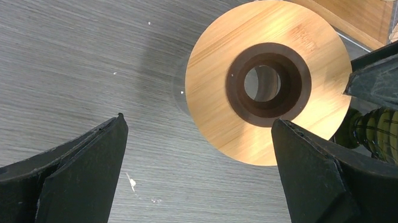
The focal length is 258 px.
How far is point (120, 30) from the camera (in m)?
0.29
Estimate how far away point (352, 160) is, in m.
0.08
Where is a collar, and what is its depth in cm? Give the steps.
Position in the image: (222, 105)
Edge pixels: (192, 118), (342, 42)
Span in pixels = sqrt((342 - 192)^2 + (118 - 42)^2) = 168 px
True span: about 11.8 cm
Depth = focal length * true span / span in pixels = 258 * 11.8 / 168 = 18.1 cm
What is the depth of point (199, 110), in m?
0.18
